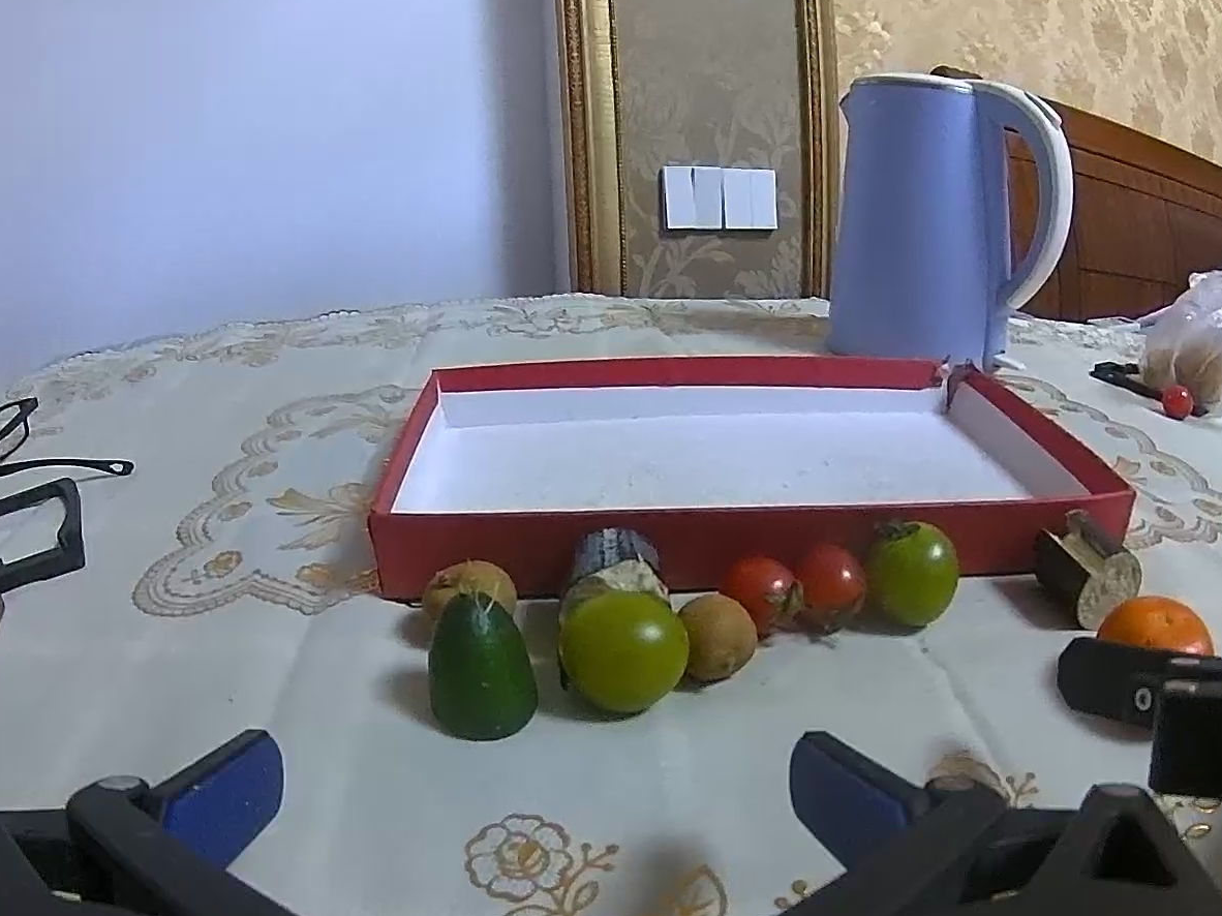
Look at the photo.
In terms of distance to the camera, between the green fruit at pixel (482, 687) and the blue kettle the larger belongs to the blue kettle.
Tip to tip, the green fruit at pixel (482, 687) measures about 4.0 cm.
The orange sits 18.2 cm from the camera.
The depth of the shallow red box is 37.5 cm.
